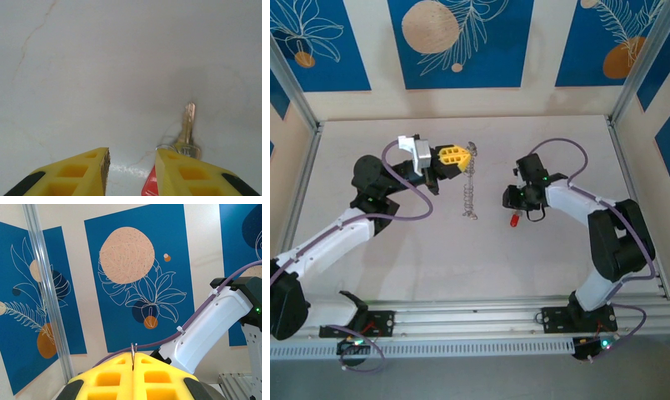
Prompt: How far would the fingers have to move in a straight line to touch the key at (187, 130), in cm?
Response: 5.5

